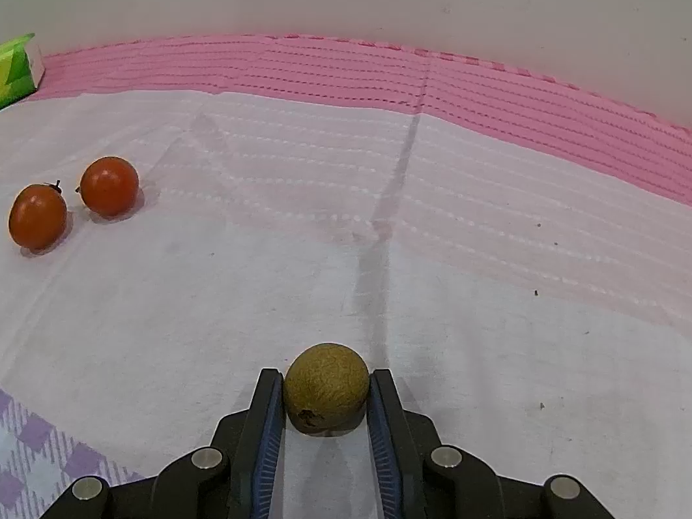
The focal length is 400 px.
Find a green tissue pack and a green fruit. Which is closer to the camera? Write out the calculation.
Green tissue pack: pixel (6, 74), depth ≈ 29.2 cm
Green fruit: pixel (328, 381), depth ≈ 11.0 cm
Comparison: 11.0 < 29.2
Closer to the camera: green fruit
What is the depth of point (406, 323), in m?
0.14
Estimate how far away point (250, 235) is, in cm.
17.5
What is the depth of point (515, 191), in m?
0.20
